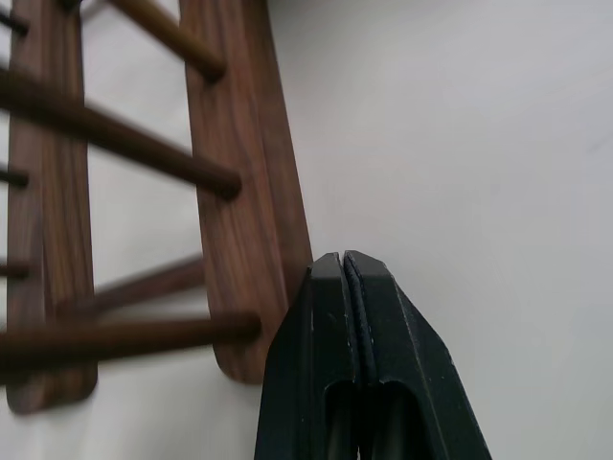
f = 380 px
depth check: pixel (375,337) vs pixel (214,251), which is farther

Pixel (214,251) is deeper.

depth check: pixel (333,346) vs pixel (267,98), which is farther

Pixel (267,98) is deeper.

Range to pixel (6,103)?

That's 0.064 metres.

need distance pixel (333,346) to pixel (408,356)

About 0.012 metres apart.

How much distance separates the camera from pixel (408,356)?

Roughly 0.062 metres.

What distance separates pixel (457,397) from the camera?

That's 0.059 metres.

What's the as-the-crow-flies distance from pixel (267,98) to pixel (214,251)?

Estimated: 0.052 metres.

